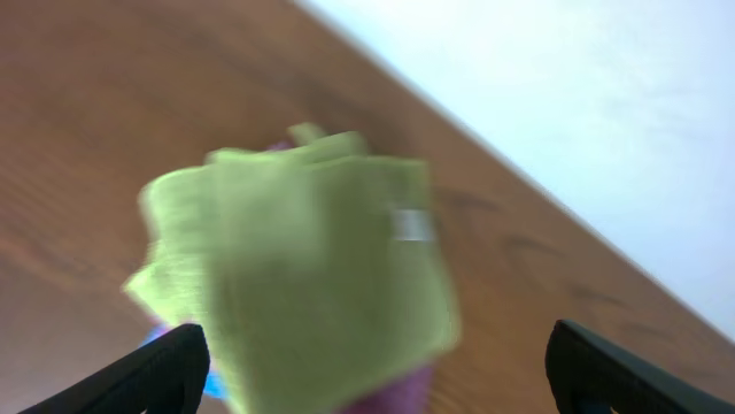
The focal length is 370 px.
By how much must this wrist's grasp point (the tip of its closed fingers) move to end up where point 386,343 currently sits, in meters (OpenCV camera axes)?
(0.010, 0.044, 0.118)

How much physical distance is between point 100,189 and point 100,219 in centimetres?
2.3

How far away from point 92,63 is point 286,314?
0.28m

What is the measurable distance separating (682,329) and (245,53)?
67.4cm

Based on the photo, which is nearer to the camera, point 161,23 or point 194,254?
point 194,254

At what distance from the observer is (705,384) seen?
1.664 ft

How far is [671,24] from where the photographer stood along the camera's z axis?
33.1cm

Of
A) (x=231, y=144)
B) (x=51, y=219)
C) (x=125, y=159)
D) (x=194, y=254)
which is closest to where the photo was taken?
(x=194, y=254)

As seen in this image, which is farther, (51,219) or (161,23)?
(161,23)

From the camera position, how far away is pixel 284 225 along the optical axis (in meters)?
0.20

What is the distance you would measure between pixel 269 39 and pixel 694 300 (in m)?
0.69

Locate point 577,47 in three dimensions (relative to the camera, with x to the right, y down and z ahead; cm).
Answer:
(20.8, -16.2, 37.3)

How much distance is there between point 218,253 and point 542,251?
0.39 meters

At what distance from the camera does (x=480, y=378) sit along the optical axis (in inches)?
14.32

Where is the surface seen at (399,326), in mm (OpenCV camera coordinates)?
(17, 69, 219)

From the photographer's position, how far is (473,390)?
35.7 cm

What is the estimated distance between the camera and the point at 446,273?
38.7 centimetres

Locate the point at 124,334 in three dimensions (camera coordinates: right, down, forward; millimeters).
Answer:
(-171, 88, 257)

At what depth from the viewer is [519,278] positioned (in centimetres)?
42.7

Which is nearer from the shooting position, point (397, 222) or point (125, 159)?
point (397, 222)

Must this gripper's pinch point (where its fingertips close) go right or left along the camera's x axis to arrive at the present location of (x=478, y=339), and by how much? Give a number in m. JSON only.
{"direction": "right", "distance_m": 0.110}

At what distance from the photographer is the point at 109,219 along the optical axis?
0.27 m

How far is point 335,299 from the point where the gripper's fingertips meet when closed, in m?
0.11

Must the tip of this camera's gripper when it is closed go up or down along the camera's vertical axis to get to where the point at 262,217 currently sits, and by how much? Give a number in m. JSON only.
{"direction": "up", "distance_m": 0.028}

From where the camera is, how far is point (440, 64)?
44.2 centimetres

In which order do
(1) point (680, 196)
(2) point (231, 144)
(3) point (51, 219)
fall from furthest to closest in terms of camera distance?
(1) point (680, 196) → (2) point (231, 144) → (3) point (51, 219)

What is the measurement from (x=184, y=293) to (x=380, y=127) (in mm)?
279
